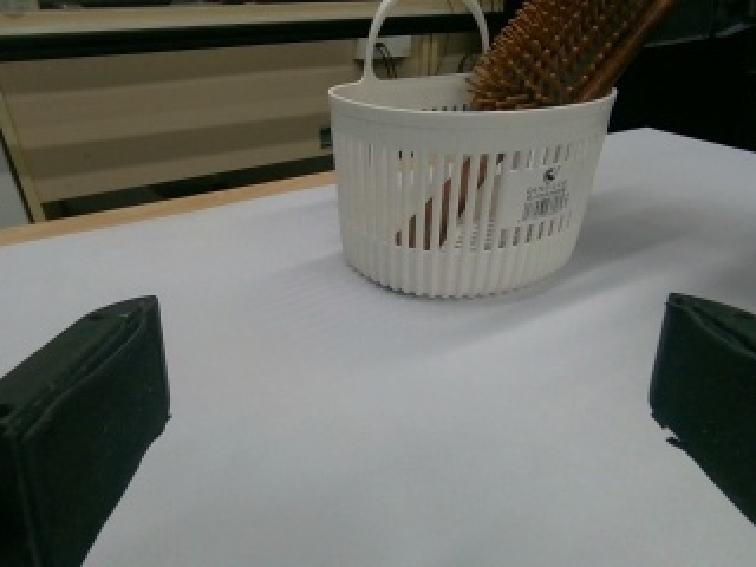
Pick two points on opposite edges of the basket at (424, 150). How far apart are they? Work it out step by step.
Actual size ≈ 13.8 cm
Edge pixels: (337, 168), (585, 204)
Size in pixels = √((585 - 337)² + (204 - 168)²) = 251 px
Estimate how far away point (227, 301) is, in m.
0.289
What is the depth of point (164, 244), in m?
0.356
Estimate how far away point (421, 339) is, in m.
0.254
